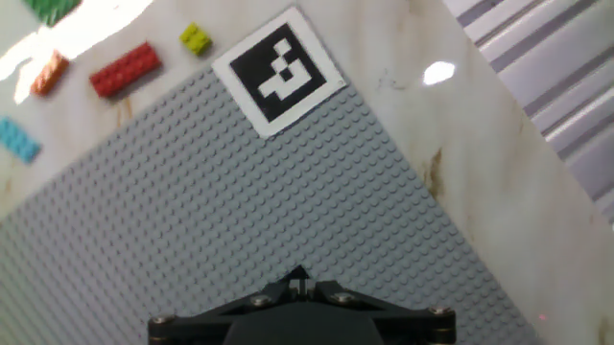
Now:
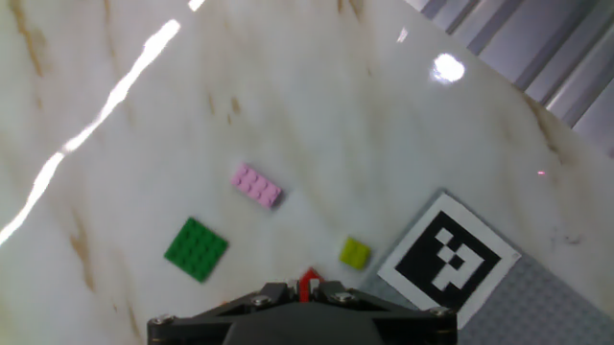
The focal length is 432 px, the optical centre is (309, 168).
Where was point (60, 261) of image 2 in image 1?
out of view
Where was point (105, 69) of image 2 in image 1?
out of view
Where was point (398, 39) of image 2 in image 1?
out of view
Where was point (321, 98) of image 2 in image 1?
out of view
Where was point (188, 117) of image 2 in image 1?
out of view
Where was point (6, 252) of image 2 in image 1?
out of view
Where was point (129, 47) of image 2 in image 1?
out of view
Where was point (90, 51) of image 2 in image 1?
out of view
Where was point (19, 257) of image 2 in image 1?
out of view
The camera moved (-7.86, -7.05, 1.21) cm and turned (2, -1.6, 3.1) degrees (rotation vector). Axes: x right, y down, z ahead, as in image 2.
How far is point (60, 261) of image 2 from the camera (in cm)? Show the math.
In image 1: out of view, so can't triangulate
Estimated depth ≈ 30.2 cm
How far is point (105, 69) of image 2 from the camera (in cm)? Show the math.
In image 1: out of view, so can't triangulate
Estimated depth ≈ 30.3 cm
